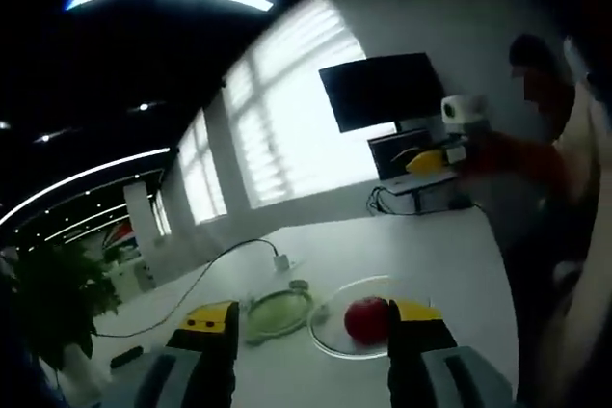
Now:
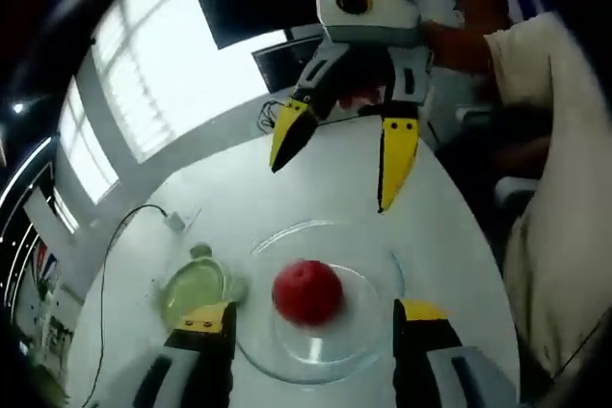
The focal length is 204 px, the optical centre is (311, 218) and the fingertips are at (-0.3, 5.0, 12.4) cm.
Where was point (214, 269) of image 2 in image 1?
[306, 298]
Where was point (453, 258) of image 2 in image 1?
[481, 313]
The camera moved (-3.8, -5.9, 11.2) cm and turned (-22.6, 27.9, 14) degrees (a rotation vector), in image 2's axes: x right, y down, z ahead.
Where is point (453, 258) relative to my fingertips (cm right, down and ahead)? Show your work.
Match in image 1: (481, 313)
Lens distortion: too large to triangulate
Estimated depth ~ 19.7 cm
Right of the camera ~ 17.0 cm
Down from the camera ~ 4.7 cm
Offset = (right, down, depth) - fingertips = (17.0, 4.7, 19.7) - (-0.3, 5.0, 12.4) = (17.3, -0.3, 7.3) cm
Between the fingers? no
